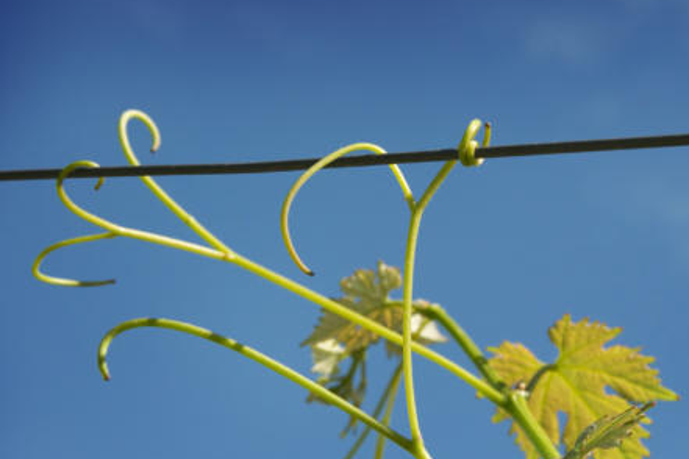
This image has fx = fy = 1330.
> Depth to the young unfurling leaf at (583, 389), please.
406 millimeters
